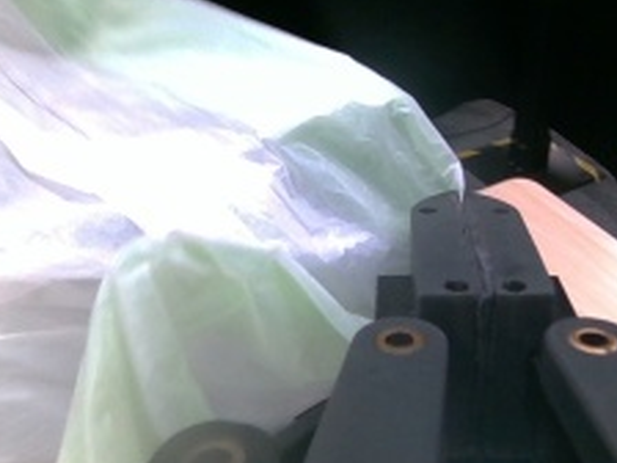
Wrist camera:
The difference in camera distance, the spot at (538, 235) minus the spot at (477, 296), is 20 inches.
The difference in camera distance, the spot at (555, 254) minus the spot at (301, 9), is -31 inches.
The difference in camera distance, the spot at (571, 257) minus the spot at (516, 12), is -40 inches.
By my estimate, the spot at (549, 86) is 62 inches from the camera.
